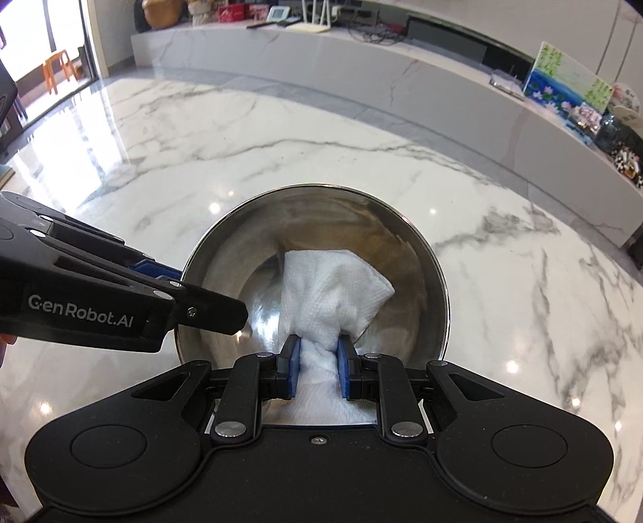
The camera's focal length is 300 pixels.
- Please compute the straight-line distance between the spot at (113, 106) and the spot at (212, 129). Answer in inches. Roughly is fine. Spell it out.
- Eleven inches.
- Seen from the camera, which is farther off, the spot at (113, 106) or the spot at (244, 363)?
- The spot at (113, 106).
- Tell me which of the spot at (233, 169) and the spot at (481, 74) is more distant from the lens.
- The spot at (481, 74).
